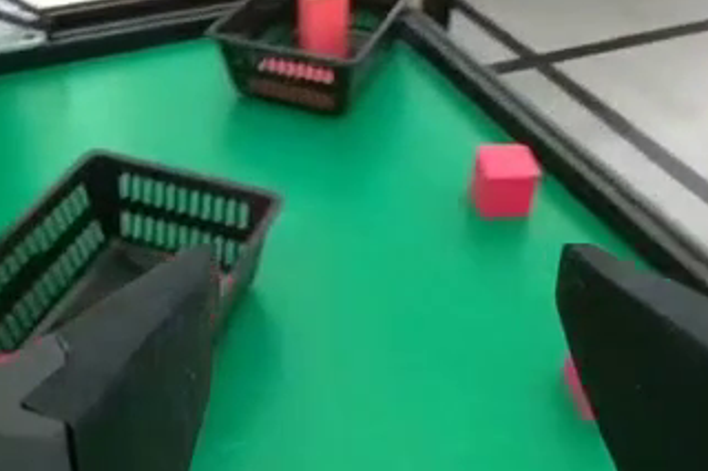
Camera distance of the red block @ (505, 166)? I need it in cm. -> 41.0 centimeters.
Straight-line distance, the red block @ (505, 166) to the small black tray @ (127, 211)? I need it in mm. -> 213 millimeters.
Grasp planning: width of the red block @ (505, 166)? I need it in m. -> 0.034 meters.
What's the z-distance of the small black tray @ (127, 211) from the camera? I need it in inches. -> 15.1 inches.
